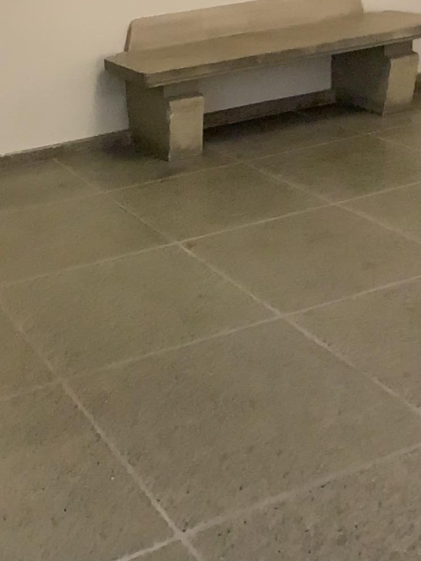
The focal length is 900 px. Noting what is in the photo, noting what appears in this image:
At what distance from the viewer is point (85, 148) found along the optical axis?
431cm

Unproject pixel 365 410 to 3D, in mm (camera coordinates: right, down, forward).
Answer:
(364, 306, 2201)

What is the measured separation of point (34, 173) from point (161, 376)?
192cm

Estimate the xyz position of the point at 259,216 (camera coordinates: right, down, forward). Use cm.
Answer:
(18, -24, 340)

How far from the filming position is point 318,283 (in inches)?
112

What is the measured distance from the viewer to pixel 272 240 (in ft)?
10.4

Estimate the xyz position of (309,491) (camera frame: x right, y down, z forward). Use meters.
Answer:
(0.20, 0.43, 1.93)

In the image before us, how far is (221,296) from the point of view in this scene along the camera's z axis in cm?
280

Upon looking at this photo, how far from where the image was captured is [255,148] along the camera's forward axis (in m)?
4.22

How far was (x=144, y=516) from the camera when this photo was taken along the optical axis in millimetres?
1864

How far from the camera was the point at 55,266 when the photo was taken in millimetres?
3041

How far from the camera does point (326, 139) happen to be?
4.28 meters

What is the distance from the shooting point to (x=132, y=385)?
91.9 inches
